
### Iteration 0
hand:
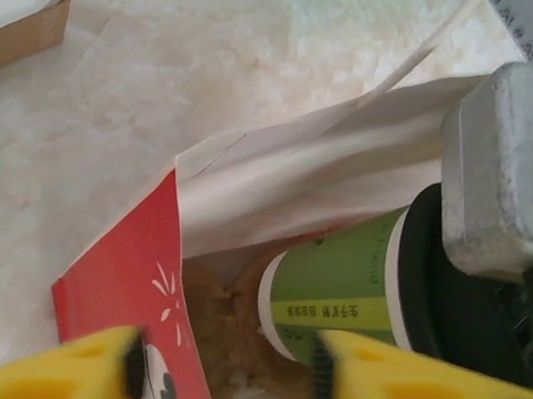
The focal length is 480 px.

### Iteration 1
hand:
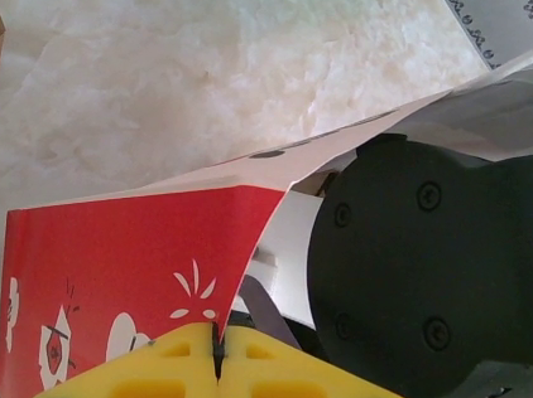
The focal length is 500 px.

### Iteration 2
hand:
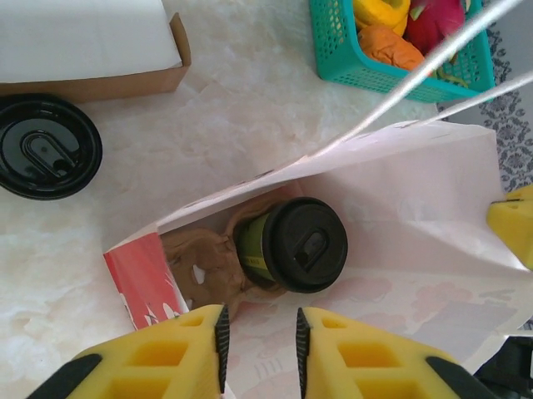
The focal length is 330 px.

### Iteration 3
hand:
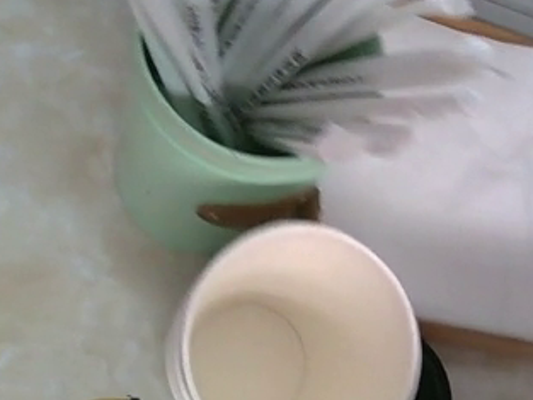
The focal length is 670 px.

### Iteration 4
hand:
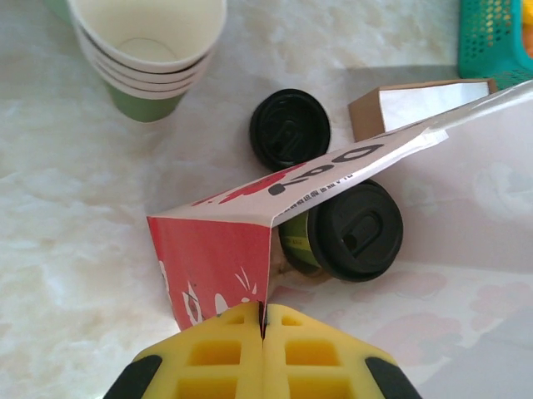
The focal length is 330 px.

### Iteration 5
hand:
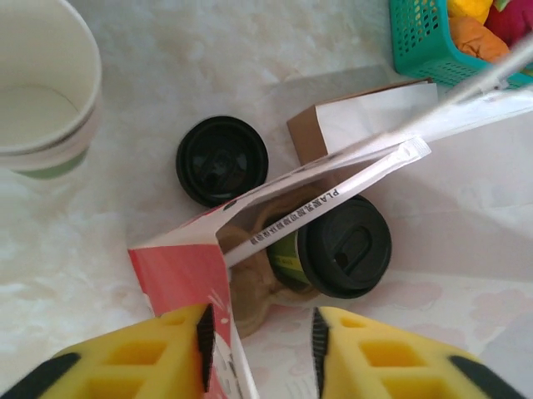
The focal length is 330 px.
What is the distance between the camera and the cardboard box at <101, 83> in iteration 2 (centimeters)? From the lens, the cardboard box at <101, 83> in iteration 2 is about 29.9 cm away.
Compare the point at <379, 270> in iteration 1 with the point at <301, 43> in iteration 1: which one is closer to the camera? Between the point at <379, 270> in iteration 1 and the point at <301, 43> in iteration 1, the one more in the foreground is the point at <379, 270> in iteration 1.
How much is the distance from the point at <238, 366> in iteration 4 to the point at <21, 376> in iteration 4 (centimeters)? The real-world distance between the point at <238, 366> in iteration 4 and the point at <21, 376> in iteration 4 is approximately 31.6 cm.
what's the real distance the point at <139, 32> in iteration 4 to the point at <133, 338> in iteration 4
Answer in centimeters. The segment joining the point at <139, 32> in iteration 4 and the point at <133, 338> in iteration 4 has a length of 27.5 cm.
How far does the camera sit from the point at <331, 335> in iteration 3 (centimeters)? The point at <331, 335> in iteration 3 sits 31.5 cm from the camera.
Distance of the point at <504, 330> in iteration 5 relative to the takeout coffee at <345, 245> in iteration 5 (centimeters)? Straight-line distance, the takeout coffee at <345, 245> in iteration 5 to the point at <504, 330> in iteration 5: 11.1 cm.
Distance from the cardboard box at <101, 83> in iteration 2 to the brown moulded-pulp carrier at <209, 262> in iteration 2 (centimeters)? The 3D distance between the brown moulded-pulp carrier at <209, 262> in iteration 2 and the cardboard box at <101, 83> in iteration 2 comes to 19.9 cm.
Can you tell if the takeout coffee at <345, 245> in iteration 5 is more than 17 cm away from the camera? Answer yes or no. yes
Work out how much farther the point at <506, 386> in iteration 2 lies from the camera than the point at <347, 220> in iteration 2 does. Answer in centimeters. The depth of the point at <506, 386> in iteration 2 minus the depth of the point at <347, 220> in iteration 2 comes out to 9.4 cm.
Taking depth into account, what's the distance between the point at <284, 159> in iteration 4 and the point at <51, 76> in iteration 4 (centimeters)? Measured in 3D, the distance from the point at <284, 159> in iteration 4 to the point at <51, 76> in iteration 4 is 23.9 cm.
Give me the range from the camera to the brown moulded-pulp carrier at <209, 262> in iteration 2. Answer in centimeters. Measured from the camera, the brown moulded-pulp carrier at <209, 262> in iteration 2 is 33.7 cm away.
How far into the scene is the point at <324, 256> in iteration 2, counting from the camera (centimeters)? Measured from the camera, the point at <324, 256> in iteration 2 is 29.4 cm away.
